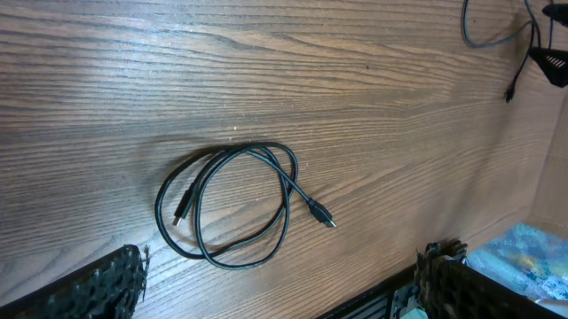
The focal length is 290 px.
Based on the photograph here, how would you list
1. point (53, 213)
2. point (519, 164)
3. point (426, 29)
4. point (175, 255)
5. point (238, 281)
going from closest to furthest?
point (53, 213) → point (175, 255) → point (238, 281) → point (426, 29) → point (519, 164)

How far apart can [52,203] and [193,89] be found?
0.430ft

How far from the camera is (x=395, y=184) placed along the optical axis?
0.427m

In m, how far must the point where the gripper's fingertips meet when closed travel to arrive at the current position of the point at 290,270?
0.279

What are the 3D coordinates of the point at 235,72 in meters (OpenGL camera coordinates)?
(-0.043, 0.076, -0.251)

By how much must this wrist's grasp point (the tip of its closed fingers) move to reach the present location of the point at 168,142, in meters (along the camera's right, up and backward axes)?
(-0.095, 0.048, -0.141)

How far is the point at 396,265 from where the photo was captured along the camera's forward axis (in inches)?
19.37

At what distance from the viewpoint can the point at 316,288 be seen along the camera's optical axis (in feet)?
1.285

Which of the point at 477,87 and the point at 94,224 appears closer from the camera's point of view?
the point at 94,224

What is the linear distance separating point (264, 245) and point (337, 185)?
11.5cm

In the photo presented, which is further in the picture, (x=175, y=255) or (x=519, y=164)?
(x=519, y=164)

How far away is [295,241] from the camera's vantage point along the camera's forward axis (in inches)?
13.63

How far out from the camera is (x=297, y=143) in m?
0.308

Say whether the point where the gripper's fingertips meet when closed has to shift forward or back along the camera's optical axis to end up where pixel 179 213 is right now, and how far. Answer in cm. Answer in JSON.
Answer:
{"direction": "forward", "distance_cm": 15.3}

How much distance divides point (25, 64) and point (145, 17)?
79 millimetres

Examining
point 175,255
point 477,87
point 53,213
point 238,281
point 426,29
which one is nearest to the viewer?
point 53,213

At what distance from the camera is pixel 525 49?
53.9 cm

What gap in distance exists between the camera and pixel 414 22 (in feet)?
1.167

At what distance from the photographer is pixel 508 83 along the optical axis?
538 mm

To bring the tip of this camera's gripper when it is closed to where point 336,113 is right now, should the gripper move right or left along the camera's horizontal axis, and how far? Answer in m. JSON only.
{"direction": "right", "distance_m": 0.059}

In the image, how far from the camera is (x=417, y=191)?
466mm

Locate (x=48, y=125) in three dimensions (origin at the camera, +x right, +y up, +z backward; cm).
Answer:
(-15.8, 2.3, -19.1)

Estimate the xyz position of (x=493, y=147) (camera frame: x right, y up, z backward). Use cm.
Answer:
(41.8, 2.5, -57.5)

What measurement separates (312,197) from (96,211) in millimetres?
215

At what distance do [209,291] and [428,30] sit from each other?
0.413 meters

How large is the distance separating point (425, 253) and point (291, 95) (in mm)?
433
